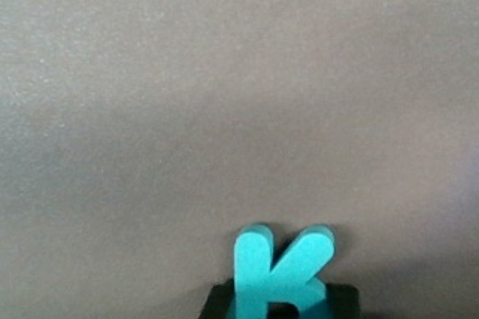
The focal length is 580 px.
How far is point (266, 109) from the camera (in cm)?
15.0
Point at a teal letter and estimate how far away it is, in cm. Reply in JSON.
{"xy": [263, 283], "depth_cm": 14.8}
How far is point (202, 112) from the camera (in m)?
0.151
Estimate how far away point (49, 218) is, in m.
0.158
